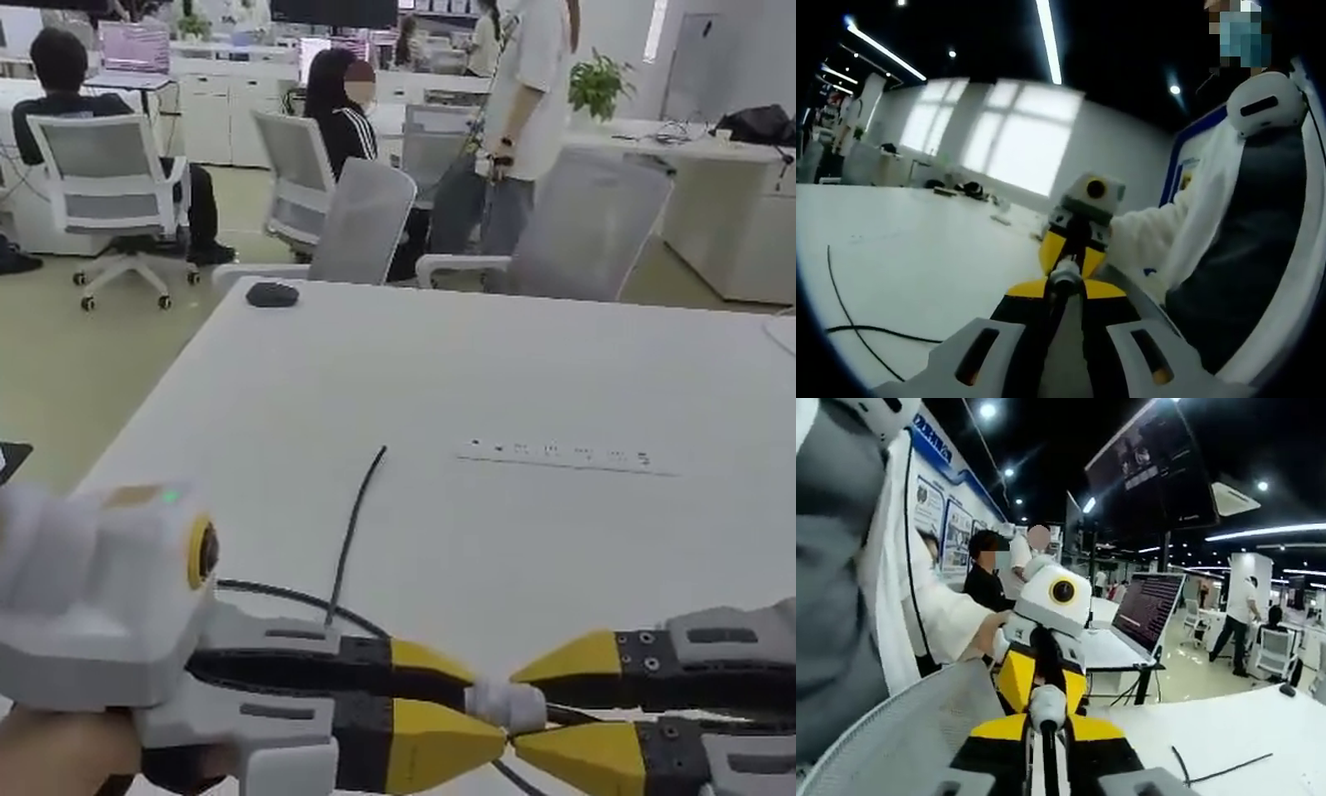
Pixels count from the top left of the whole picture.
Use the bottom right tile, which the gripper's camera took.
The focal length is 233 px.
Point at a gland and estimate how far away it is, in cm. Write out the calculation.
Position in the image: (1047, 707)
Endpoints: (1028, 709), (1065, 709)
Apparent span = 1065 − 1028 = 37 px
Actual span ≈ 2.0 cm
Distance from the camera = focal length × actual span / apparent span = 233 × 2.0 / 37 = 12.6 cm
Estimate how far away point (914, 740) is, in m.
0.178
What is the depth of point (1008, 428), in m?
2.264
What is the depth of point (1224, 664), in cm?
301.9
